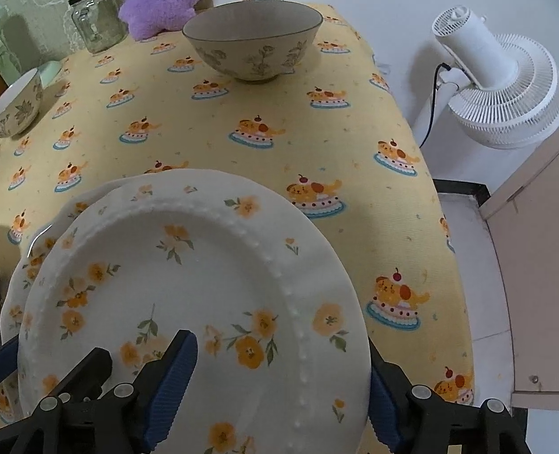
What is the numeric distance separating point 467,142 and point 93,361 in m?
1.06

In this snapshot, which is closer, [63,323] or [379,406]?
[379,406]

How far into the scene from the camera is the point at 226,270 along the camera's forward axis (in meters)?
0.13

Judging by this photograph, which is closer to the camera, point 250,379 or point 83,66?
point 250,379

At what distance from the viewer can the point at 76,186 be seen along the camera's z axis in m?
0.20

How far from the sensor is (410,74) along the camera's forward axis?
0.54 metres

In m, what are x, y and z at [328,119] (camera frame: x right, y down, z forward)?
(0.042, -0.094, 0.222)

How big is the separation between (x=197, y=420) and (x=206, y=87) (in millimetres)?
281

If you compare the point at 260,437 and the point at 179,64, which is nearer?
the point at 260,437

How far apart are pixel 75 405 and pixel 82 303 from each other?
0.295 ft

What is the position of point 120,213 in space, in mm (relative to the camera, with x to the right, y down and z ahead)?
(-84, -9, 130)

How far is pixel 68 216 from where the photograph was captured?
0.484ft

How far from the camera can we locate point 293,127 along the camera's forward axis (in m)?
0.22

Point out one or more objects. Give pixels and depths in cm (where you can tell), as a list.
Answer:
- white fan (496, 90)
- yellow cloth (318, 138): 21.1 cm

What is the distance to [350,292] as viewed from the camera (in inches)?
3.93

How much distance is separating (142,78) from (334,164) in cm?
25.9

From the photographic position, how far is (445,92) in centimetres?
41.2

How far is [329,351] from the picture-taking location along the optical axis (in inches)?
3.56
